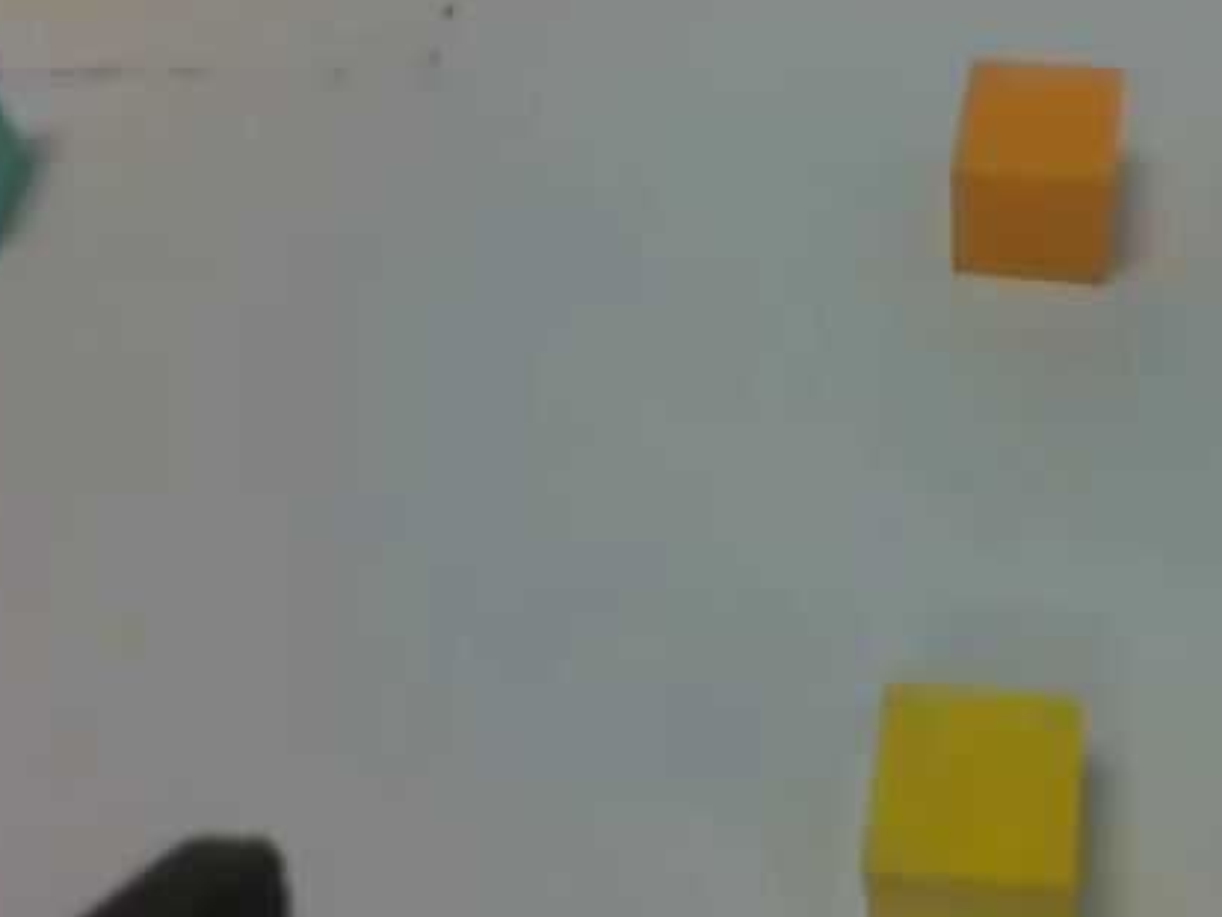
Is the yellow cube seen at (x=969, y=859) more or less of a hazard to an arm working on the left side of the view than to one on the right?
less
In a list sorted by increasing x-coordinate, would an object exactly at the image centre come before or after the yellow cube seen at (x=969, y=859)?
before
Reading the photo row by row from the top, which of the orange block seen at (x=1037, y=149) or the yellow cube seen at (x=969, y=859) would you reach first?
the orange block
In pixel coordinates where y counts downward from the top row, which of the orange block seen at (x=1037, y=149) or the yellow cube seen at (x=969, y=859) has the smaller y value?
the orange block
